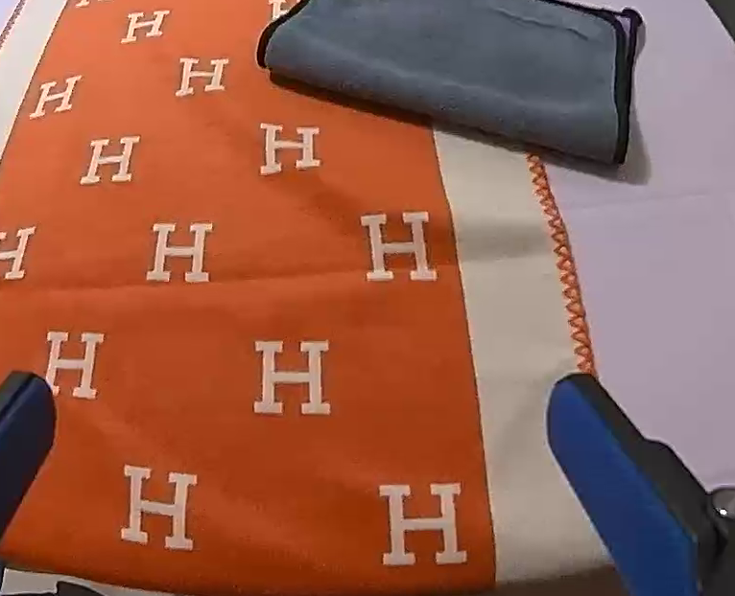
What's the z-distance of the point at (225,39) from the camera?
(a) 30 centimetres (b) 49 centimetres (c) 12 centimetres (d) 19 centimetres
Answer:
b
Report the depth value at the point at (246,445).
(a) 15 centimetres (b) 72 centimetres (c) 33 centimetres (d) 157 centimetres
Answer:
c
Is the distance from the camera to the point at (589,544) smaller than the distance from the camera to the point at (112,365)?
(a) No (b) Yes
Answer:
b
Tell me the distance between the camera and the point at (516,232).
(a) 22 centimetres (b) 39 centimetres
Answer:
b
